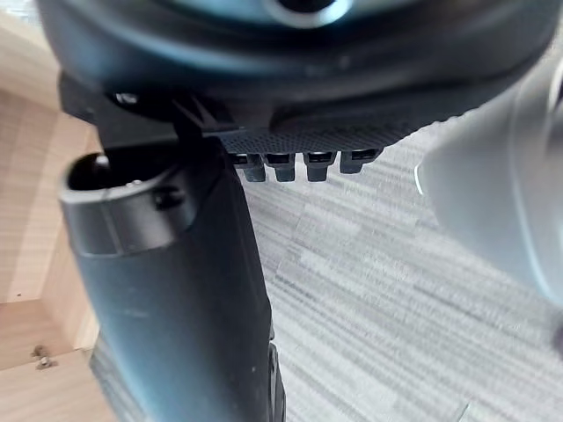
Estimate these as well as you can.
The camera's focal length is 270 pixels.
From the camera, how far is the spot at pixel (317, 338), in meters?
Approximately 0.63m.
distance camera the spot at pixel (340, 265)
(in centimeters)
62cm.
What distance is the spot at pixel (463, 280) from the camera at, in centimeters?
Roughly 51cm from the viewpoint.
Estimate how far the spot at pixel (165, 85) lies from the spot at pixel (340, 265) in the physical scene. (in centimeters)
Around 61cm.
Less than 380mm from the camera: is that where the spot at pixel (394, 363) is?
No
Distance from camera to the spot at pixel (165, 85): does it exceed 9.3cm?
No
